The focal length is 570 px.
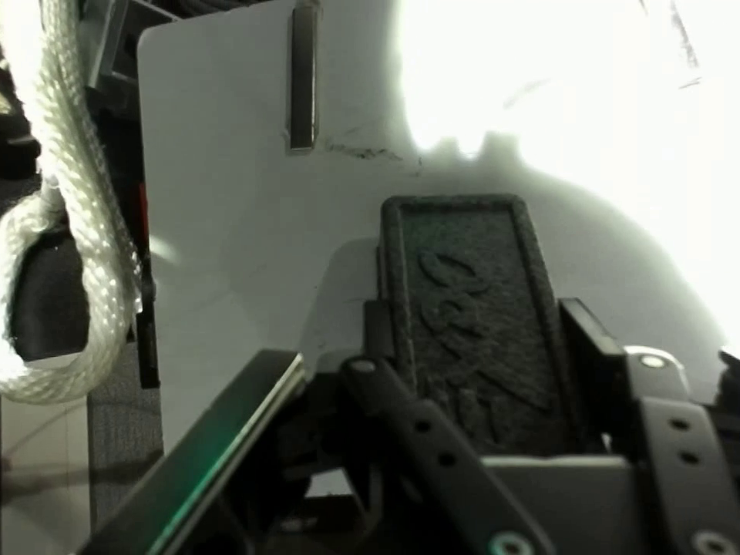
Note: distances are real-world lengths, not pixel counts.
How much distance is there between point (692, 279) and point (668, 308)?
0.043 feet

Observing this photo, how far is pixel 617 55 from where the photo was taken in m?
0.209

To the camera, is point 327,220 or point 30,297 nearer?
point 327,220

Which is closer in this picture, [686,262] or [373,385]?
[373,385]

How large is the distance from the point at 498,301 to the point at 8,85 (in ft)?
0.856

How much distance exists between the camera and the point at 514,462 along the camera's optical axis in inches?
3.82

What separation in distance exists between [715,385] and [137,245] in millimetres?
251

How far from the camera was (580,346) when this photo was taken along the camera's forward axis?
145mm

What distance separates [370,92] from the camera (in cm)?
22.6

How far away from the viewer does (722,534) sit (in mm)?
71

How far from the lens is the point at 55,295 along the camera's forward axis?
0.307 metres

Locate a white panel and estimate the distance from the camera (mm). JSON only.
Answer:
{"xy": [232, 207], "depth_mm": 232}

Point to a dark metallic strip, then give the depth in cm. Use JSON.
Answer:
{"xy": [303, 85], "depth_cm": 23.1}

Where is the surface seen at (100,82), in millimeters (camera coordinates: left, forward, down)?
(124, 262, -90)

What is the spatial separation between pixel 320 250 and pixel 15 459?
4.187 ft

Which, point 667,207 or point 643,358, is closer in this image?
point 643,358

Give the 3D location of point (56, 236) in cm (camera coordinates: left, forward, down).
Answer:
(16.9, 30.8, -2.2)

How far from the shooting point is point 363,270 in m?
0.218

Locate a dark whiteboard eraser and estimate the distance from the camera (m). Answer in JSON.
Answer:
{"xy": [467, 285], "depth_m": 0.159}

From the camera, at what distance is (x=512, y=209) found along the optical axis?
176mm
